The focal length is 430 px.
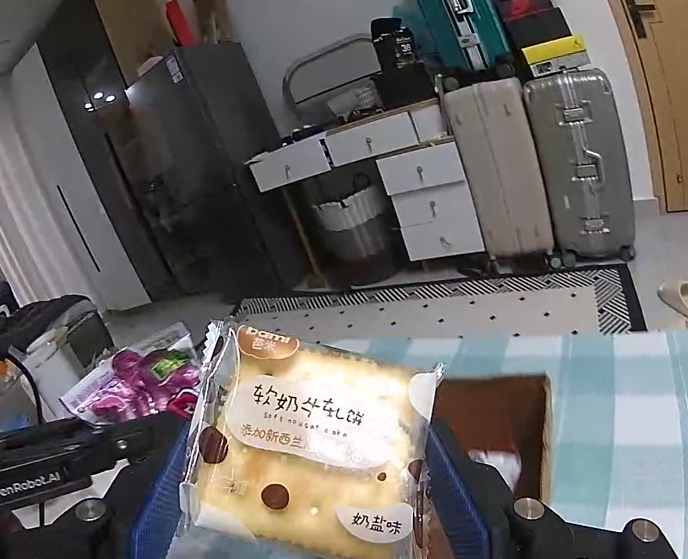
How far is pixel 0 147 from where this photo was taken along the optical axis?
270.2 centimetres

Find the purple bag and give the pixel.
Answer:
(143, 382)

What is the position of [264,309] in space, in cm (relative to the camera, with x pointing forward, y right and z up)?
(250.0, -47.3, -17.6)

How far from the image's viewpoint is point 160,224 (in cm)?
279.5

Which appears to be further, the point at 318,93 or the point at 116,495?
the point at 318,93

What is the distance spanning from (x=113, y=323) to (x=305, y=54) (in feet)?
8.819

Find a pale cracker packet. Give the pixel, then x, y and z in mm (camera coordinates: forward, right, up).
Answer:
[316, 445], at (108, -7, -44)

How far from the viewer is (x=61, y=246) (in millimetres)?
3215

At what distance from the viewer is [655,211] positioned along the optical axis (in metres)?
1.880

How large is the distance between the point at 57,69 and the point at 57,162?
0.824 metres

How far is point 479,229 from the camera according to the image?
193.0 cm

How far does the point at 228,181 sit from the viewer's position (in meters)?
2.296

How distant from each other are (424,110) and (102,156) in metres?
2.324

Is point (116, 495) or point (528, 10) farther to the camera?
point (528, 10)

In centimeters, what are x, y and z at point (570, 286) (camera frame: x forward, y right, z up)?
(161.3, 95.8, -1.0)

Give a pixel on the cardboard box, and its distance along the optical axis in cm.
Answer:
(510,403), 39.2 cm

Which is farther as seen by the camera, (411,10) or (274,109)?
(274,109)

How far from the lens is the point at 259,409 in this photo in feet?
0.373

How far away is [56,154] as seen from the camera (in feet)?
9.368

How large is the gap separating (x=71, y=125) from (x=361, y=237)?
8.042 ft
